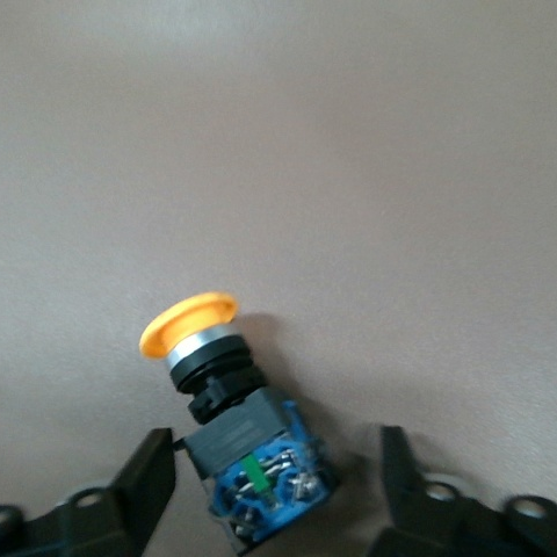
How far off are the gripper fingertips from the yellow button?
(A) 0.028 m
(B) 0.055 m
(B) 0.055 m
